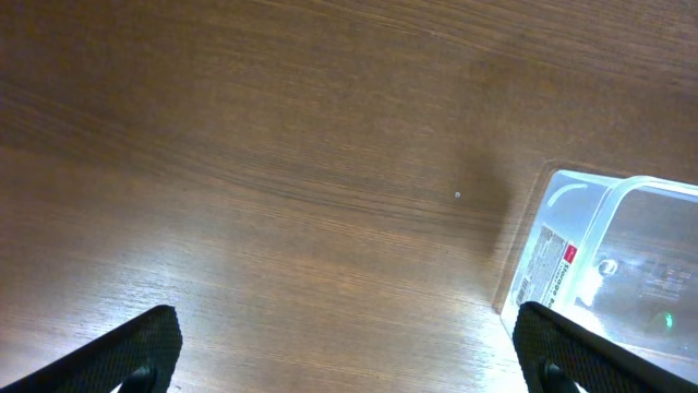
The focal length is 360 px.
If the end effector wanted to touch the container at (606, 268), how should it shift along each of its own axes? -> right: 25.2 cm / down: 14.1 cm / forward: 20.9 cm
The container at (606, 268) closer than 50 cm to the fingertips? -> yes
